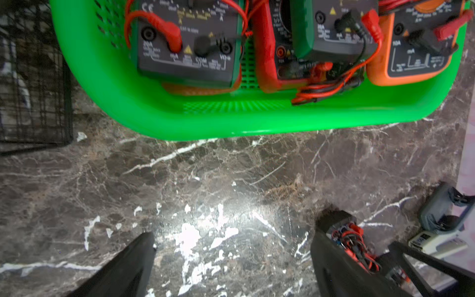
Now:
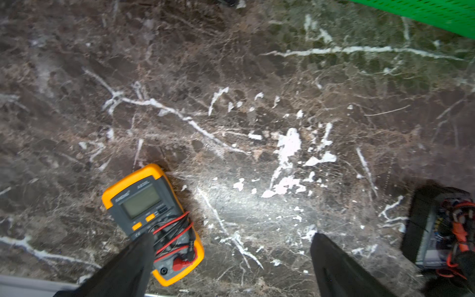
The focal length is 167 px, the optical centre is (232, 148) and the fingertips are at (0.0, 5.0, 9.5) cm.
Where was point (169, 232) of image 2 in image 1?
out of view
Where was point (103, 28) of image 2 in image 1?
out of view
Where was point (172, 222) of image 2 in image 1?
out of view
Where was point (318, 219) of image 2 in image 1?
[243, 285]
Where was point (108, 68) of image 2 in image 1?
out of view
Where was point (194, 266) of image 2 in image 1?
out of view
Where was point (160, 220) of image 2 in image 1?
out of view
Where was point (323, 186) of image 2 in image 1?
[236, 257]
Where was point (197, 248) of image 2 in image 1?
out of view
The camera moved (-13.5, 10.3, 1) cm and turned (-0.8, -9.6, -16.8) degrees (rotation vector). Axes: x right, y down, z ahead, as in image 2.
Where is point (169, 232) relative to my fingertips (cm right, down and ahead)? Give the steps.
Same point in image 1: out of view, so can't triangulate
Depth ≈ 20.4 cm
Right of the camera ≈ -7.7 cm
Down from the camera ≈ 9.7 cm
From the fingertips = (right, down, depth) - fingertips = (-7.7, 9.7, 20.4) - (0.0, 5.0, 9.5) = (-7.7, 4.7, 10.9) cm
If I closed now, would that point be between the fingertips? no
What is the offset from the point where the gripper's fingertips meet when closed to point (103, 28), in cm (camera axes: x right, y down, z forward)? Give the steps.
Same point in image 1: out of view, so can't triangulate
Depth ≈ 19.7 cm
Right of the camera ≈ -15.2 cm
Down from the camera ≈ -13.3 cm
From the fingertips = (right, down, depth) - fingertips = (-15.2, -13.3, 19.7) - (0.0, 5.0, 9.5) = (-15.2, -18.3, 10.2) cm
If I closed now, would that point be between the fingertips? no
